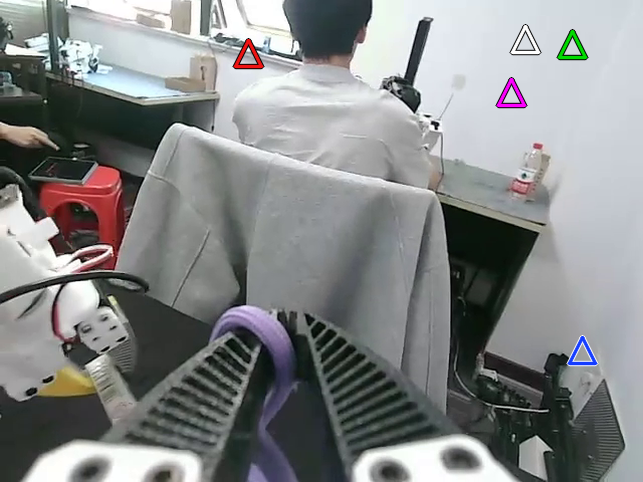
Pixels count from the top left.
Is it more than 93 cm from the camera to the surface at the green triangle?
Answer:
Yes.
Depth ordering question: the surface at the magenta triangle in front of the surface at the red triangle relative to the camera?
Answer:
Yes.
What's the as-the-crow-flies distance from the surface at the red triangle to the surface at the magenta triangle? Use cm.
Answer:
Approximately 131 cm.
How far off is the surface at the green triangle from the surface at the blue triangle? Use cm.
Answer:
Approximately 109 cm.
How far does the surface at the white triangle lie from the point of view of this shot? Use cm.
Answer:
Approximately 166 cm.
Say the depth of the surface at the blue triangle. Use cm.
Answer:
Approximately 163 cm.
